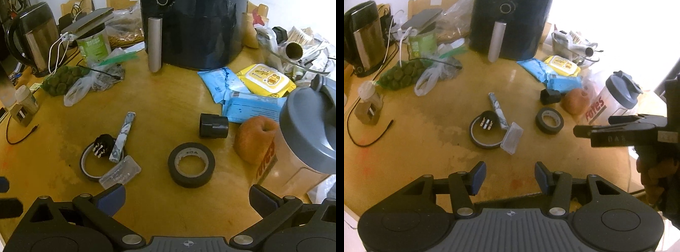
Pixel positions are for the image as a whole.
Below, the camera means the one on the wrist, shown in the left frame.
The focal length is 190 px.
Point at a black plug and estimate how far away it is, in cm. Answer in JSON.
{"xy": [103, 145], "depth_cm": 30.4}
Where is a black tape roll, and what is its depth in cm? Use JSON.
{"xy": [191, 165], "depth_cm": 30.7}
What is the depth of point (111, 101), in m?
0.402
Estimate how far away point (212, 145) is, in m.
0.328
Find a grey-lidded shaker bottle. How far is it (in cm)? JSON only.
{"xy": [315, 141], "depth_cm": 12.1}
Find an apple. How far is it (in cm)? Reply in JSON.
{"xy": [254, 138], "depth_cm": 26.7}
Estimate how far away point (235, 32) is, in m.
0.406
